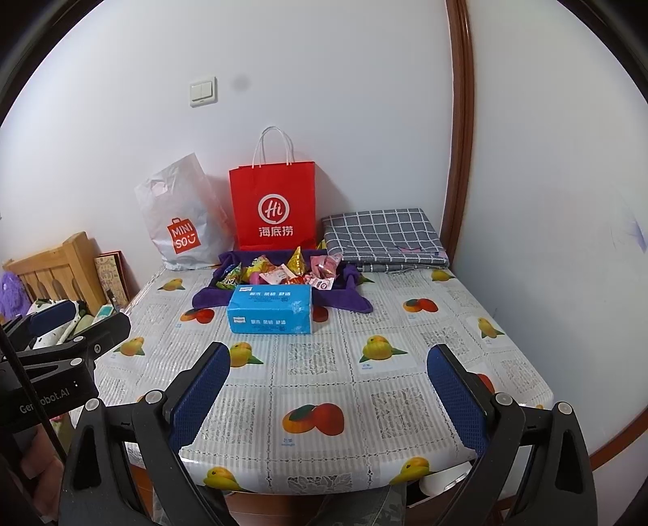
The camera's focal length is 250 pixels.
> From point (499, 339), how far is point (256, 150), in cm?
My estimate is 78.8 cm.
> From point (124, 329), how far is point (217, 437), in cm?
My estimate is 22.8 cm.
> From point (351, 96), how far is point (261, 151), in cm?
My estimate is 31.3 cm.
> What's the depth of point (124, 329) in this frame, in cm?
12.1 cm from the camera.
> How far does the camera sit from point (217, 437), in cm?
That's 25.9 cm.
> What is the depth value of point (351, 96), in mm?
589 mm from the camera.
